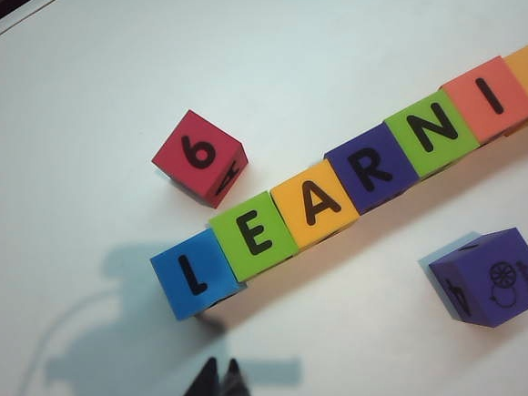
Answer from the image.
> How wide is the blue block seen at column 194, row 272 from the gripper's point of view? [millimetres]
50
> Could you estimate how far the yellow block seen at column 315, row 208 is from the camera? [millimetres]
298
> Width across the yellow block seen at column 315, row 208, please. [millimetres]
47
